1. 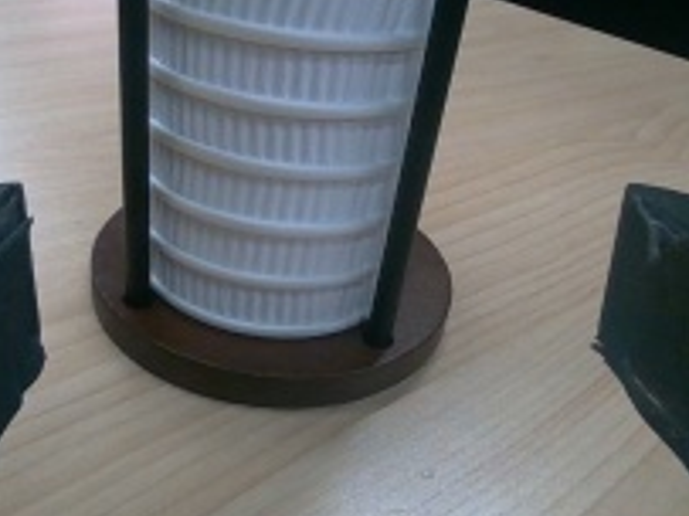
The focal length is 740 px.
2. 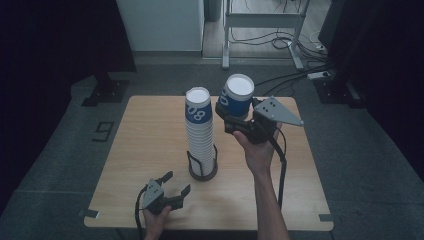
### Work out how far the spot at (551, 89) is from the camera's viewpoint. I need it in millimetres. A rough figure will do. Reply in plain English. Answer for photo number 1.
Along the camera's viewing axis, the spot at (551, 89) is 433 millimetres out.

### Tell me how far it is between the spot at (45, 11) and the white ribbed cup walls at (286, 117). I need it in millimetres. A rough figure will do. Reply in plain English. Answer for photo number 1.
The estimated distance from the white ribbed cup walls at (286, 117) to the spot at (45, 11) is 350 millimetres.

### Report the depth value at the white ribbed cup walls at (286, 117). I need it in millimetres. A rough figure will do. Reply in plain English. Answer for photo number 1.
Along the camera's viewing axis, the white ribbed cup walls at (286, 117) are 157 millimetres out.

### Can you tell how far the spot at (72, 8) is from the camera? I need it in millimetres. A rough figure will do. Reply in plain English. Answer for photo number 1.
Judging by eye, the spot at (72, 8) is 447 millimetres from the camera.

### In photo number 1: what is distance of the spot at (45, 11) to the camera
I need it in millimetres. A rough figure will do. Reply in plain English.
The image puts the spot at (45, 11) at a depth of 436 millimetres.

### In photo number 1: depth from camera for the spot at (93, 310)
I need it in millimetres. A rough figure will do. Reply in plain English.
The spot at (93, 310) is at a depth of 205 millimetres.

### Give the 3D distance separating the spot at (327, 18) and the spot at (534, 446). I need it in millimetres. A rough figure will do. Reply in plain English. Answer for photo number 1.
Going straight from the spot at (327, 18) to the spot at (534, 446) covers 114 millimetres.

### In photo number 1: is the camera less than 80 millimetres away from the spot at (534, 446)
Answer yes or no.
no

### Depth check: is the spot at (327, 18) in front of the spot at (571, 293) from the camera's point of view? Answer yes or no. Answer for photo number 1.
yes

